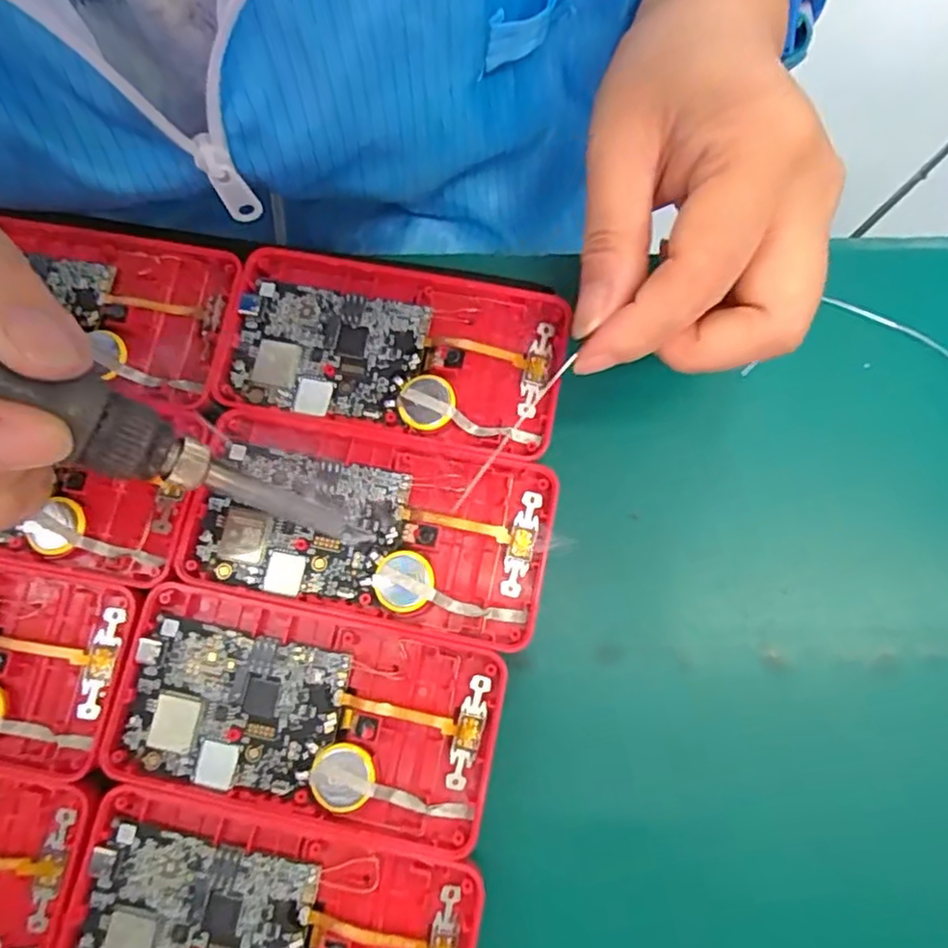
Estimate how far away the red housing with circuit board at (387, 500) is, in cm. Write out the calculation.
Opposite edges: (193, 502), (543, 584)
Actual span ≈ 12.1 cm
Span in the image = √((543 - 193)² + (584 - 502)²) = 359 px
Focal length ≈ 650 px
Depth = focal length × actual span / span in the image = 650 × 12.1 / 359 = 21.9 cm
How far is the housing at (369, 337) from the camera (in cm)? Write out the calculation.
Opposite edges: (224, 321), (547, 380)
Actual span ≈ 11.7 cm
Span in the image = √((547 - 224)² + (380 - 321)²) = 328 px
Depth = focal length × actual span / span in the image = 650 × 11.7 / 328 = 23.2 cm
